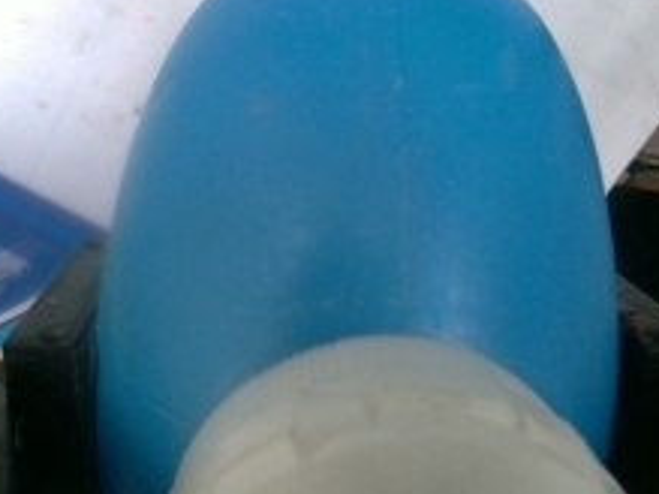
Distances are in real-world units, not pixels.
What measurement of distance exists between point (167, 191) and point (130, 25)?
12.62 inches

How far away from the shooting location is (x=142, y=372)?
71 millimetres

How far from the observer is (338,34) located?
0.266 feet

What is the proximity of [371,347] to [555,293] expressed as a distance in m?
0.03

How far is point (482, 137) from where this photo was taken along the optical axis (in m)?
0.08

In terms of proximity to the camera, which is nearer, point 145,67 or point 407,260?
point 407,260

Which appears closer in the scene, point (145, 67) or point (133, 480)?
point (133, 480)

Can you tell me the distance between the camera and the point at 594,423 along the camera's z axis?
3.05 inches

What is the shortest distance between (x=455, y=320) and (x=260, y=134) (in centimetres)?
3.0

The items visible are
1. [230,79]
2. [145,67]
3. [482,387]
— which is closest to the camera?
[482,387]

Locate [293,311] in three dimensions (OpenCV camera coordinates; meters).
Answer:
(-0.004, 0.007, 0.067)

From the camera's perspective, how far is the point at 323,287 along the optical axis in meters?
0.07

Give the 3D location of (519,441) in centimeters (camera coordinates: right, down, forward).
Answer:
(1.5, 1.5, 5.4)

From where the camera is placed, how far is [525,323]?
7.3 centimetres

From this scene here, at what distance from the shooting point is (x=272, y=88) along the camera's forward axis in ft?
0.26

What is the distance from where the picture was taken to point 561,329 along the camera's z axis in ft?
0.25

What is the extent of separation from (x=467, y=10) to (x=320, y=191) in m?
0.04

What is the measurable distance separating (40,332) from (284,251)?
31 mm

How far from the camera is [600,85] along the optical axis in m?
0.38

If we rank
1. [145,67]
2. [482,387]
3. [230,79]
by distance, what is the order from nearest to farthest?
1. [482,387]
2. [230,79]
3. [145,67]

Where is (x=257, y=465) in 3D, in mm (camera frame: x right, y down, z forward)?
(-6, 17, 50)

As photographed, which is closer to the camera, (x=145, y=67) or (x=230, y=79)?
(x=230, y=79)
